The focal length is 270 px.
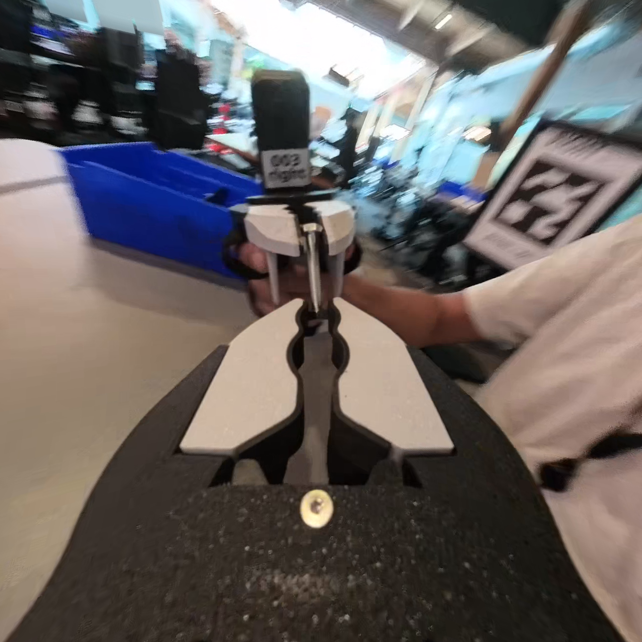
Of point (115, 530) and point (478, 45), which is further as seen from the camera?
point (478, 45)

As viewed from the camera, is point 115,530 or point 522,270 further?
point 522,270

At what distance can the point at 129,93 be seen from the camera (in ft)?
9.079

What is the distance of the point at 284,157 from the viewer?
225 mm

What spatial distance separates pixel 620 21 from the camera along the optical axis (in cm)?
262.7

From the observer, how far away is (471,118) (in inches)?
178.27

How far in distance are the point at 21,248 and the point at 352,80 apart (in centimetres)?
271.1

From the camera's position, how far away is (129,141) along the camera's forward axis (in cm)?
316.8

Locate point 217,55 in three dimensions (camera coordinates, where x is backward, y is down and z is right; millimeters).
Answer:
(-4723, -4652, -1809)

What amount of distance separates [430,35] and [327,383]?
6856 millimetres

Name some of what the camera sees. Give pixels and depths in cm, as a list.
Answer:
- steel bolt (314, 263): 12.3 cm

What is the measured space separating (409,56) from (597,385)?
688.4cm

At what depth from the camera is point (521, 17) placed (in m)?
2.966

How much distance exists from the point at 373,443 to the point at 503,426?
44.5 centimetres

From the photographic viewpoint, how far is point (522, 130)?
3653mm

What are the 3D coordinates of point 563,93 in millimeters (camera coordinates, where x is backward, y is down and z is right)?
(-3649, -3083, 3287)

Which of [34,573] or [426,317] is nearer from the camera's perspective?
[34,573]

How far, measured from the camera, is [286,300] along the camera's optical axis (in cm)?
21.9
